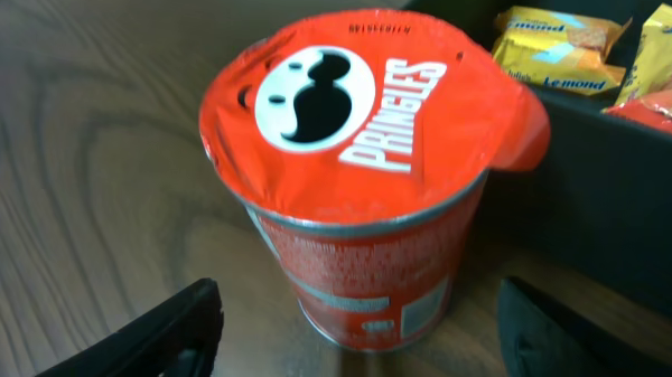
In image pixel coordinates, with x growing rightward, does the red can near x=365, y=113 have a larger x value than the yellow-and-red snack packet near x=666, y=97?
no
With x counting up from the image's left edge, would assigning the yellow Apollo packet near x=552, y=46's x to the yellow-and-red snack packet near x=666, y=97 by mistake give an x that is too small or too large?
too small
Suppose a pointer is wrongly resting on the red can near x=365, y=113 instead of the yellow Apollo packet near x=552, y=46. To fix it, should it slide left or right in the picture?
right
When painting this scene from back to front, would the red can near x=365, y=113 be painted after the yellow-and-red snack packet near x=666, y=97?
yes
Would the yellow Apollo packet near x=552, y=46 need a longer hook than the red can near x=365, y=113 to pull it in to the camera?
yes
